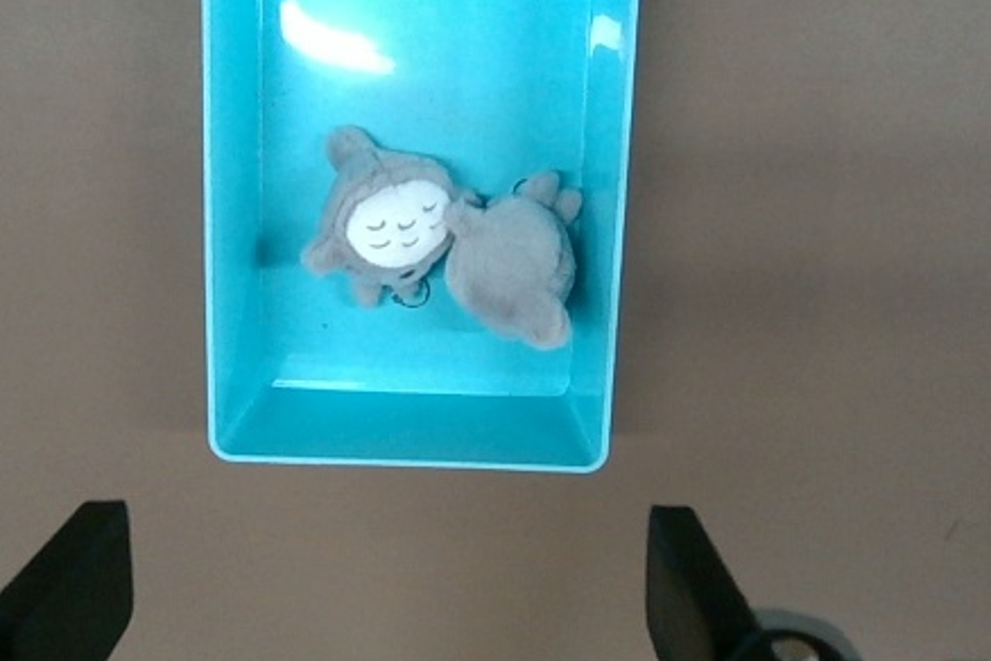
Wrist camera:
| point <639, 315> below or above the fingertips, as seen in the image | above |
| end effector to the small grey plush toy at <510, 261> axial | 0.376 m |
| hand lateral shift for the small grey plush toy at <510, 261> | right 0.050 m |
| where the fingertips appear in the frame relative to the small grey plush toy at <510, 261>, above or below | below |
